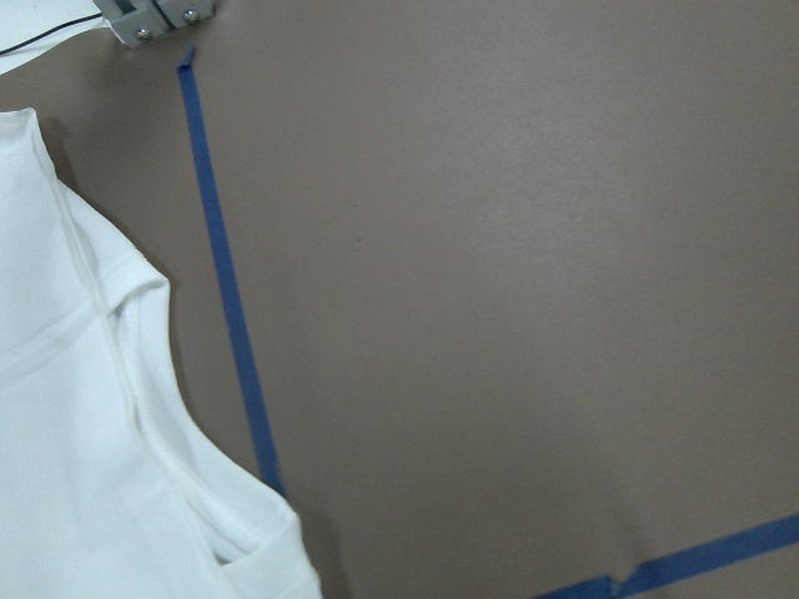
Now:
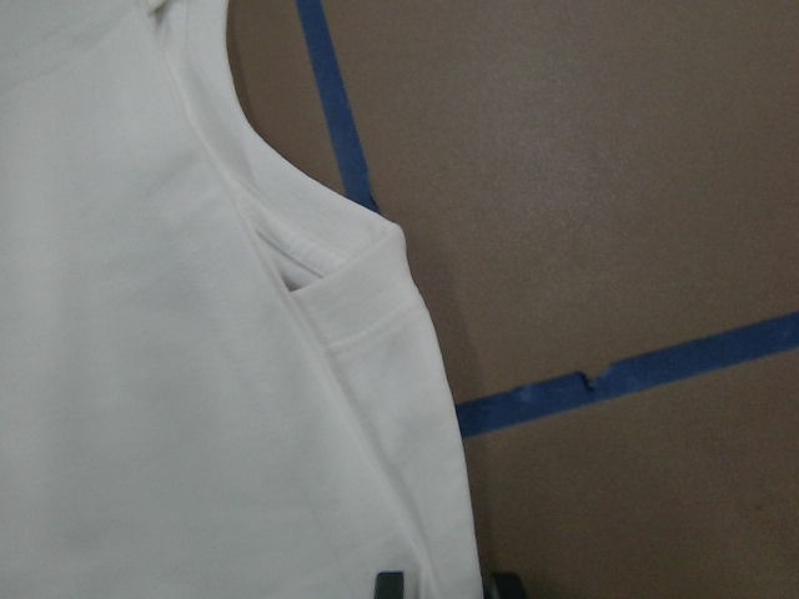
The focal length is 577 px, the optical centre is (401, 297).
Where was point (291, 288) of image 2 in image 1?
[221, 563]
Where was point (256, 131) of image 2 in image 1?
[195, 421]
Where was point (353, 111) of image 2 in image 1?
[265, 401]
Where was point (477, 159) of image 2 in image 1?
[354, 443]
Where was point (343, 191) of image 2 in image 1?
[259, 473]
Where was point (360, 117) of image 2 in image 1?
[269, 407]
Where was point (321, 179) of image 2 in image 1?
[243, 463]
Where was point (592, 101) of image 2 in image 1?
[437, 390]
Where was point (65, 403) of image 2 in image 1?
out of view
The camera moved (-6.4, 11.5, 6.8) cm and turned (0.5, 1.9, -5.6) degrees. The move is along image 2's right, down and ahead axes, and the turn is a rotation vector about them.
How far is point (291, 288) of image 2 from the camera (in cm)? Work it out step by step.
Same point in image 1: (221, 563)
Lens distortion: small
With the camera's turn undone = (221, 563) rotated by (-0.5, -1.9, 5.6) degrees = (173, 552)
Disparity in y = 552 - 288 = 264 px
Pixels from centre = 552 - 297 = 255 px
Depth = (focal length * move down - pixels from centre * move ahead) / disparity = (577 * 11.5 - 255 * 6.8) / 264 = (6635.5 - 1734) / 264 = 4901.5 / 264 = 18.6 cm
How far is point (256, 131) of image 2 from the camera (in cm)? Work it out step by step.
Same point in image 1: (195, 421)
Lens distortion: small
With the camera's turn undone = (195, 421) rotated by (-0.5, -1.9, 5.6) degrees = (161, 406)
Disparity in y = 406 - 131 = 275 px
Pixels from centre = 406 - 297 = 109 px
Depth = (focal length * move down - pixels from centre * move ahead) / disparity = (577 * 11.5 - 109 * 6.8) / 275 = (6635.5 - 741.2) / 275 = 5894.3 / 275 = 21.4 cm
